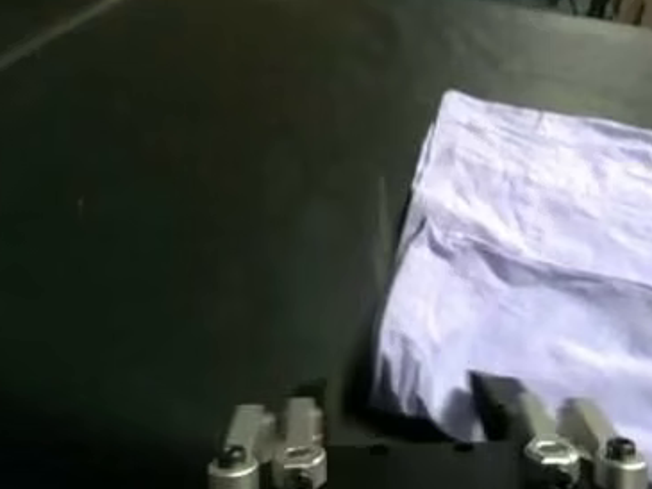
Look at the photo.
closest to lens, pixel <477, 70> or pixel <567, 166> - Pixel <567, 166>.
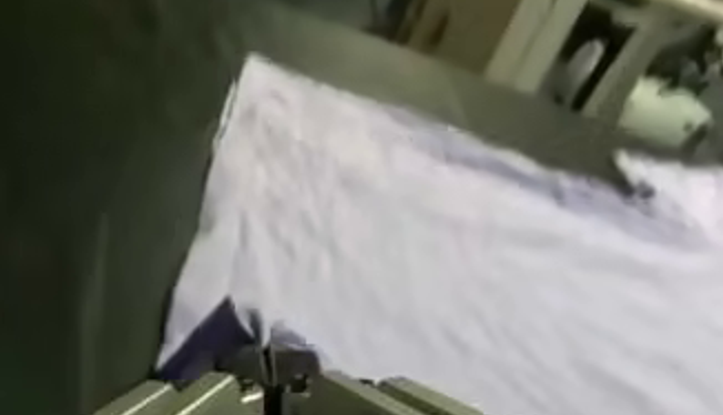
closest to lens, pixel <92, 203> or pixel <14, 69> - Pixel <92, 203>.
